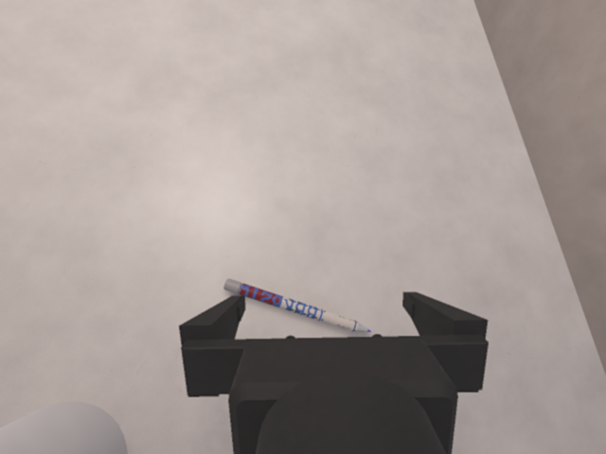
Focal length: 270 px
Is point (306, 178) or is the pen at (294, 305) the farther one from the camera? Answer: Point (306, 178)
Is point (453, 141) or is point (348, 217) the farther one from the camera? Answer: Point (453, 141)
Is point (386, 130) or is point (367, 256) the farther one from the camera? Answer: Point (386, 130)
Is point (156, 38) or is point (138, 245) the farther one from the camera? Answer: Point (156, 38)
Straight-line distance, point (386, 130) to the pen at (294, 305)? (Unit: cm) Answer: ~21.1 centimeters
